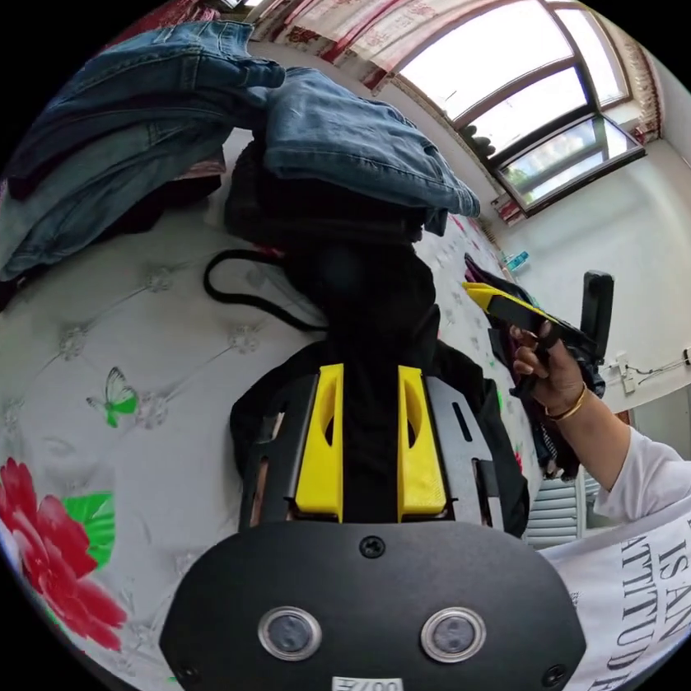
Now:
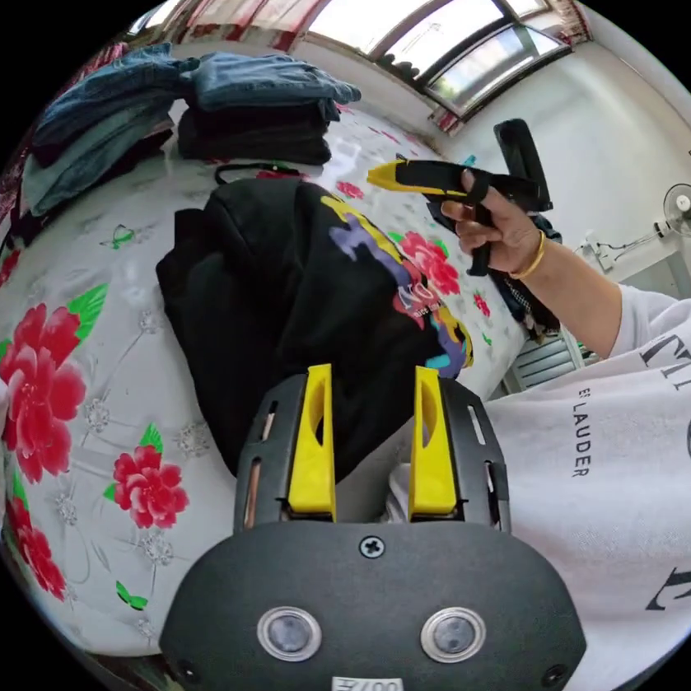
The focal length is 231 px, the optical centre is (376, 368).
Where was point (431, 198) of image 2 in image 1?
[493, 322]
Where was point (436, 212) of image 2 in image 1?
[496, 342]
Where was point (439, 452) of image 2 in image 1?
moved
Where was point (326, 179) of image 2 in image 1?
hidden
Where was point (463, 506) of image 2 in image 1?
on the gripper
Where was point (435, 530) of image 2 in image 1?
on the gripper
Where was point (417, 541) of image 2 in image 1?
on the gripper
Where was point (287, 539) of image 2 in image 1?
on the gripper
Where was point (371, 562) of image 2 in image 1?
on the gripper
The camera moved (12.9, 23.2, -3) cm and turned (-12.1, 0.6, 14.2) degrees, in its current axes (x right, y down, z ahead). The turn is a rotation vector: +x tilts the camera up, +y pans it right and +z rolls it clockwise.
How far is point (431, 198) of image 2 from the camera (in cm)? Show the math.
In image 1: (493, 322)
Lens distortion: too large to triangulate
Depth by eye ≈ 73.6 cm
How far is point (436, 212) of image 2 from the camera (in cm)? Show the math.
In image 1: (496, 342)
Lens distortion: too large to triangulate
Depth by eye ≈ 70.7 cm
